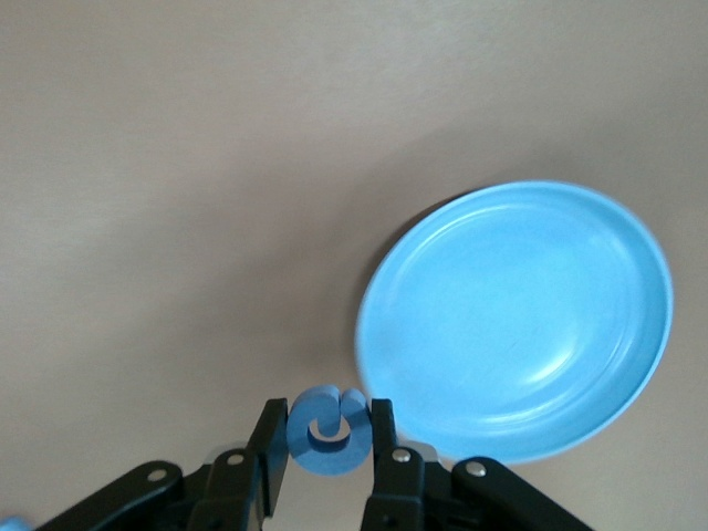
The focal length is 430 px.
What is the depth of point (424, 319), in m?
0.28
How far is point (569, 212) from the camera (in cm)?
25.7
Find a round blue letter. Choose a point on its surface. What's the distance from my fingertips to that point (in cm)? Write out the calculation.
Where the fingertips would meet: pixel (328, 423), depth ≈ 16.4 cm
Round blue letter: pixel (328, 435), depth ≈ 14.5 cm
Forward = object depth - fingertip depth = 14.5 - 16.4 = -1.9 cm
Right of the fingertips ≈ 0.1 cm
Down from the fingertips ≈ -0.3 cm
Straight-line distance = √(forward² + right² + down²) = √((-1.9)² + 0.1² + (-0.3)²) = 1.9 cm
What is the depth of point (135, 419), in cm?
31.1
